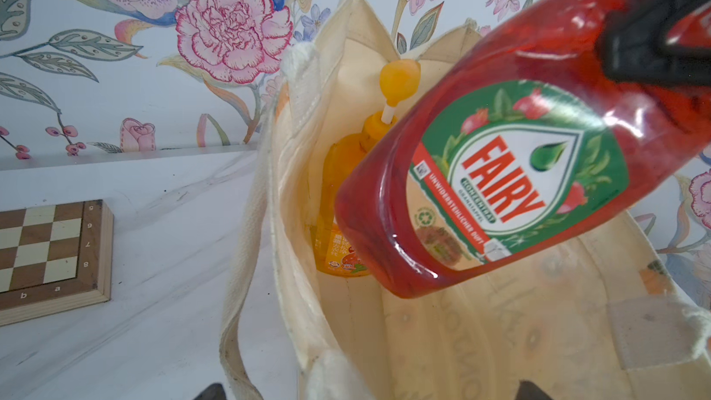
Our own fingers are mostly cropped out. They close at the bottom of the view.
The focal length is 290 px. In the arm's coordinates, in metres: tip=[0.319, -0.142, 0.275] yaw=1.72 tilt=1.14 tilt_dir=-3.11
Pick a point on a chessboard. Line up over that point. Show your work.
Chessboard: at (34, 253)
Going straight down, the gripper lands at: (373, 399)
Offset right in the picture ≈ -0.318 m
Offset up in the picture ≈ 0.159 m
Picture right, in the arm's axes = (cos(yaw), sin(yaw)) = (cos(1.72), sin(1.72)) = (-0.149, 0.989)
Picture up, in the arm's axes = (-sin(yaw), cos(yaw)) = (-0.989, -0.149)
Move = offset right · picture right + offset up · picture up = -0.318 · (-0.149, 0.989) + 0.159 · (-0.989, -0.149) = (-0.110, -0.338) m
Goal = tip + move = (0.319, -0.142) + (-0.110, -0.338) = (0.209, -0.480) m
Distance to move = √((-0.110)² + (-0.338)²) = 0.355 m
Lined up before the move (within 0.02 m)? 0.355 ≥ 0.02, so no
